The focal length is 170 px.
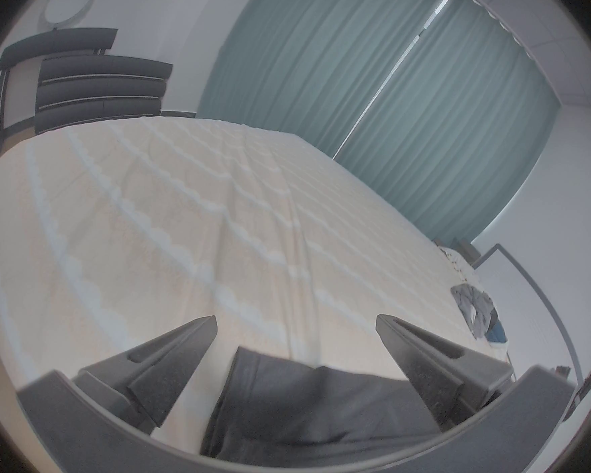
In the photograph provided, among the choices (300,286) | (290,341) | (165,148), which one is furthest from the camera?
(165,148)

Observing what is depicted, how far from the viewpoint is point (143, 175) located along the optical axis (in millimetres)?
168

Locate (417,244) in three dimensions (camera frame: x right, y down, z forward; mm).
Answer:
(588, 38, 734)

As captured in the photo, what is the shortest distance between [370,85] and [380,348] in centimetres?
171.6

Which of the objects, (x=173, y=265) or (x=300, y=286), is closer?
(x=173, y=265)

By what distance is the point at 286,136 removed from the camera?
0.894m

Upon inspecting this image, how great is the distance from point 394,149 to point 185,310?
1.667 m

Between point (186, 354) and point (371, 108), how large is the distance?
5.584 feet

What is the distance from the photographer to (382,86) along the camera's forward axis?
3.417 feet

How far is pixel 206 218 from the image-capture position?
182 millimetres

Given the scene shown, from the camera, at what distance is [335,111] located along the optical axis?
126.3 cm

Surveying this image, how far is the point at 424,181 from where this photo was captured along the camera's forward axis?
1.289 meters

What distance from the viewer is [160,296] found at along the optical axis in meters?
0.105

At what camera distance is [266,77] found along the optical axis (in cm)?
127.2

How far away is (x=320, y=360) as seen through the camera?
13.6cm

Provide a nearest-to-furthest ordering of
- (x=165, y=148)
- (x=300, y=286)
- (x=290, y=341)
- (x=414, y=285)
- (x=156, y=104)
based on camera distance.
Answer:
(x=290, y=341) < (x=300, y=286) < (x=165, y=148) < (x=414, y=285) < (x=156, y=104)

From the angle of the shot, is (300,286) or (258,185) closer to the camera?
(300,286)

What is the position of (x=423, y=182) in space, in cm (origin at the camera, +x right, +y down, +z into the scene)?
(113.7, -47.6, 129.6)

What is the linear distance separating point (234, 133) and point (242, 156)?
181 mm

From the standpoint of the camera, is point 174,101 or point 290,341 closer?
point 290,341

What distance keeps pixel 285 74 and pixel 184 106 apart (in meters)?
1.328

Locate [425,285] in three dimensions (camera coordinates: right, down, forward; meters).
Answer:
(0.367, 0.140, 0.413)

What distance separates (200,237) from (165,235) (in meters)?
0.034
